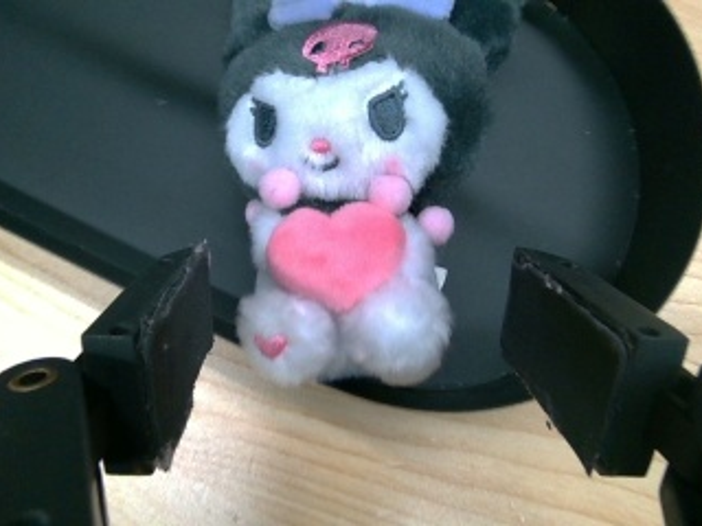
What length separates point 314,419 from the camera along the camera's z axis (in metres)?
0.151

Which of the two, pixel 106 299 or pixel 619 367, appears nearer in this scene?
pixel 619 367

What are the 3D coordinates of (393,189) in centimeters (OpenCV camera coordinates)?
(1.0, -1.8, 11.5)

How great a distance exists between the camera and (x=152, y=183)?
0.508 ft

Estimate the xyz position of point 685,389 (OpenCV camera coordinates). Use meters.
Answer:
(0.046, 0.018, 0.069)

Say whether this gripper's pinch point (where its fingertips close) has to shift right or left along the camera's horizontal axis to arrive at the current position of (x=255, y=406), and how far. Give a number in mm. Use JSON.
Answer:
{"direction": "left", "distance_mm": 32}

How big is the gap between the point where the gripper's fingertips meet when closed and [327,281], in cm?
0.8

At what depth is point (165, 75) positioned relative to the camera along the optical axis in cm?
15.8

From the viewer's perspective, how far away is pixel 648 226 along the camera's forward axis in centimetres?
15.7

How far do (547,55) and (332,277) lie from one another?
12.2 centimetres

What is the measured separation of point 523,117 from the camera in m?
0.167

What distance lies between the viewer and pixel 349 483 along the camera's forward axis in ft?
0.491

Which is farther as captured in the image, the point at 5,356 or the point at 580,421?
the point at 5,356

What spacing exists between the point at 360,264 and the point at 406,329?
0.71 inches

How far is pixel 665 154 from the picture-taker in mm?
155

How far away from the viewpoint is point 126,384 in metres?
0.065

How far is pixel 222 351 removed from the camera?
0.152 metres

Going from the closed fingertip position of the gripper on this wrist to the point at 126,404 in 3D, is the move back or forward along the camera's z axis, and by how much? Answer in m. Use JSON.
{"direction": "back", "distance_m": 0.047}

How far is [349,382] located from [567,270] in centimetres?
6.9

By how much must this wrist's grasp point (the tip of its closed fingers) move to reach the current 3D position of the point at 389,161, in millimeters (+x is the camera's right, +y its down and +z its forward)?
(8, -31, 3)

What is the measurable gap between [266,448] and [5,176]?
12.5cm

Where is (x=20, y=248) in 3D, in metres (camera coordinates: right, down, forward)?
(-0.110, -0.005, 0.151)

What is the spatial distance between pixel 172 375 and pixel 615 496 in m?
0.148

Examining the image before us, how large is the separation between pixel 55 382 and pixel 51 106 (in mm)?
134

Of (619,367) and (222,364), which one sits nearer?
(619,367)
